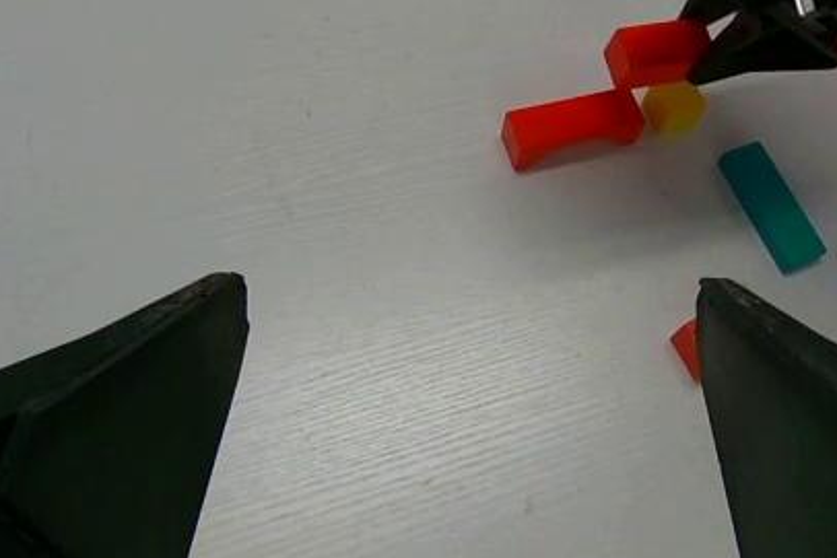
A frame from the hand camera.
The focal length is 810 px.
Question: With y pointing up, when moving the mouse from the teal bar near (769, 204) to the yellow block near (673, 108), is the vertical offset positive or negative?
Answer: positive

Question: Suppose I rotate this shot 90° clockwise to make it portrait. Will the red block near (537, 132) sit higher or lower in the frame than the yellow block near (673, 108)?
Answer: higher

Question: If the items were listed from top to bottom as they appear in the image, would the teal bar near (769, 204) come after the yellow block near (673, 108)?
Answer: yes

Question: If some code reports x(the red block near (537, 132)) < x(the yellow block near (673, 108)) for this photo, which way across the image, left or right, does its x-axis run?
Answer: right

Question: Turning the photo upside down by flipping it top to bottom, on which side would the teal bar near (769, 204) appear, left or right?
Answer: right

